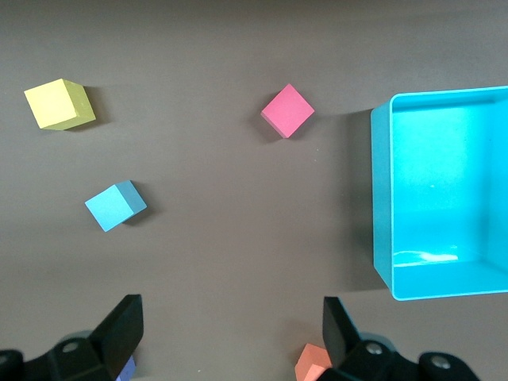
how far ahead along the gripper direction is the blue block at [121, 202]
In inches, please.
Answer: 13.1 inches.
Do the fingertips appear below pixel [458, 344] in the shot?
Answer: No.
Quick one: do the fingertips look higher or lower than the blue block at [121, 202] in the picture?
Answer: Lower.
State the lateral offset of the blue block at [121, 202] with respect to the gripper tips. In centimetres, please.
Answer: 20.3 centimetres left.
